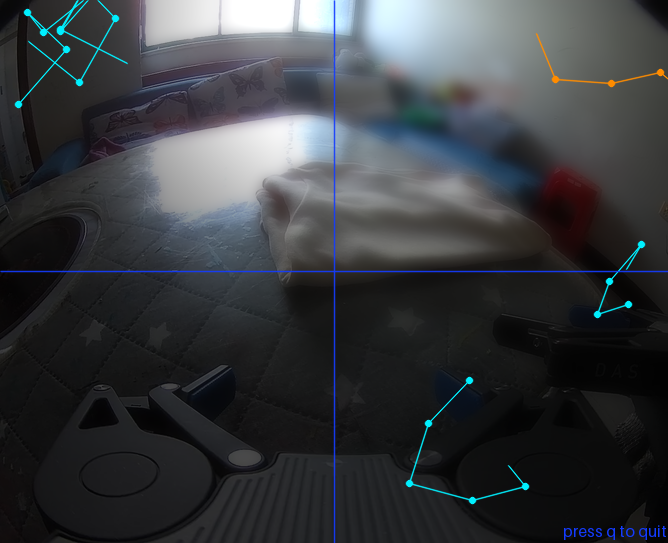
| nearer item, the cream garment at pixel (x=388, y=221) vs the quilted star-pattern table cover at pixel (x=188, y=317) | The quilted star-pattern table cover. |
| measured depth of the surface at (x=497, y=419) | 7 centimeters. |
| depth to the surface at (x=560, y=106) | 124 centimeters. |
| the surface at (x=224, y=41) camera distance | 179 centimeters. |
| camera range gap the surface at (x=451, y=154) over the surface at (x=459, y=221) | 123 centimeters. |
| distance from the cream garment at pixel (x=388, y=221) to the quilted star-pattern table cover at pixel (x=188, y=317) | 17 centimeters. |
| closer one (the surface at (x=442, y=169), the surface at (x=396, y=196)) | The surface at (x=396, y=196). |
